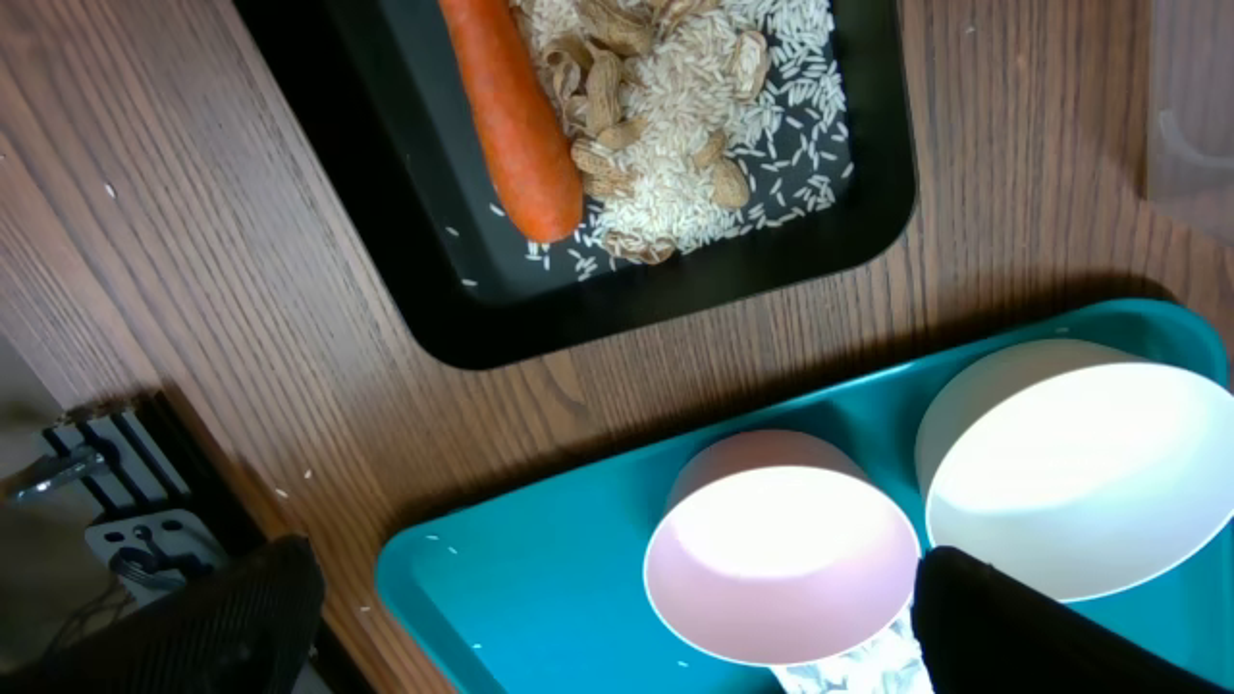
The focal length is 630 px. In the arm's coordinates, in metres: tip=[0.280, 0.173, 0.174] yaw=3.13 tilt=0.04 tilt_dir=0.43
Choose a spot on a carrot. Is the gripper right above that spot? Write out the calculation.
Carrot: pixel (536, 182)
Going straight down, the gripper lands at: (632, 234)
Offset right in the image ≈ -0.033 m
Offset up in the image ≈ 0.026 m
Image right, in the arm's axes = (cos(yaw), sin(yaw)) = (cos(3.13), sin(3.13)) = (-1.000, 0.012)
Image up, in the arm's axes = (-sin(yaw), cos(yaw)) = (-0.012, -1.000)
Move = offset right × image right + offset up × image up = -0.033 × (-1.000, 0.012) + 0.026 × (-0.012, -1.000) = (0.033, -0.026) m
Target = tip + move = (0.280, 0.173) + (0.033, -0.026) = (0.313, 0.147) m
Distance to move = √(0.033² + (-0.026)²) = 0.042 m
Lined up (within 0.02 m)? 0.042 ≥ 0.02, so no
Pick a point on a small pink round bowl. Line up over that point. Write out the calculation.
Small pink round bowl: pixel (781, 558)
Going straight down, the gripper lands at: (632, 234)
Offset right in the image ≈ 0.081 m
Offset up in the image ≈ -0.169 m
Image right, in the arm's axes = (cos(yaw), sin(yaw)) = (cos(3.13), sin(3.13)) = (-1.000, 0.012)
Image up, in the arm's axes = (-sin(yaw), cos(yaw)) = (-0.012, -1.000)
Move = offset right × image right + offset up × image up = 0.081 × (-1.000, 0.012) + (-0.169) × (-0.012, -1.000) = (-0.079, 0.170) m
Target = tip + move = (0.280, 0.173) + (-0.079, 0.170) = (0.201, 0.343) m
Distance to move = √((-0.079)² + 0.170²) = 0.187 m
Lined up before moving (within 0.02 m)? 0.187 ≥ 0.02, so no
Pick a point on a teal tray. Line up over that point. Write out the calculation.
Teal tray: pixel (508, 577)
Going straight down, the gripper lands at: (632, 234)
Offset right in the image ≈ -0.065 m
Offset up in the image ≈ -0.200 m
Image right, in the arm's axes = (cos(yaw), sin(yaw)) = (cos(3.13), sin(3.13)) = (-1.000, 0.012)
Image up, in the arm's axes = (-sin(yaw), cos(yaw)) = (-0.012, -1.000)
Move = offset right × image right + offset up × image up = -0.065 × (-1.000, 0.012) + (-0.200) × (-0.012, -1.000) = (0.067, 0.199) m
Target = tip + move = (0.280, 0.173) + (0.067, 0.199) = (0.347, 0.372) m
Distance to move = √(0.067² + 0.199²) = 0.210 m
Lined up before moving (within 0.02 m)? 0.210 ≥ 0.02, so no
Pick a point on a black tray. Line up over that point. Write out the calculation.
Black tray: pixel (357, 54)
Going straight down, the gripper lands at: (632, 234)
Offset right in the image ≈ -0.102 m
Offset up in the image ≈ 0.065 m
Image right, in the arm's axes = (cos(yaw), sin(yaw)) = (cos(3.13), sin(3.13)) = (-1.000, 0.012)
Image up, in the arm's axes = (-sin(yaw), cos(yaw)) = (-0.012, -1.000)
Move = offset right × image right + offset up × image up = -0.102 × (-1.000, 0.012) + 0.065 × (-0.012, -1.000) = (0.101, -0.066) m
Target = tip + move = (0.280, 0.173) + (0.101, -0.066) = (0.381, 0.107) m
Distance to move = √(0.101² + (-0.066)²) = 0.121 m
Lined up before moving (within 0.02 m)? 0.121 ≥ 0.02, so no
